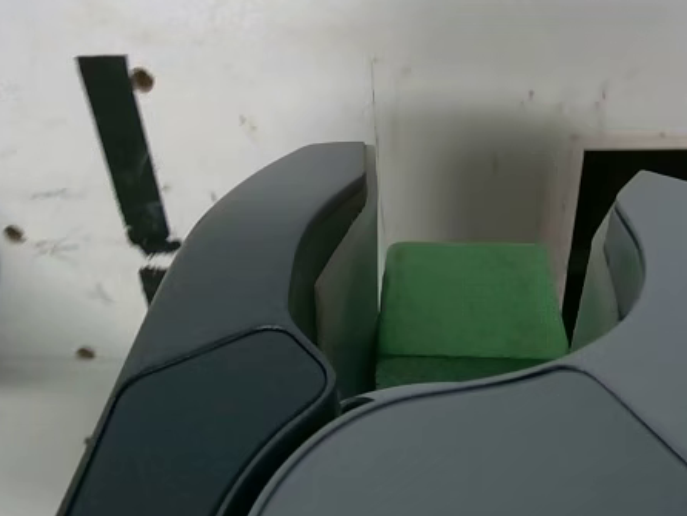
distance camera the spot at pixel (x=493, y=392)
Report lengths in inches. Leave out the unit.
2.5

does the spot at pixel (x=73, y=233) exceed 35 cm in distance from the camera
no

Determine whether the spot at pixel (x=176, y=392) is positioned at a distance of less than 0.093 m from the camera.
yes

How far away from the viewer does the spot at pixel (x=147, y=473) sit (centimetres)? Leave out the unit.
6.3

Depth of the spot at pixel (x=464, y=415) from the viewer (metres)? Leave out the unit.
0.062

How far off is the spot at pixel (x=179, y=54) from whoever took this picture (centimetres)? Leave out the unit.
21.6

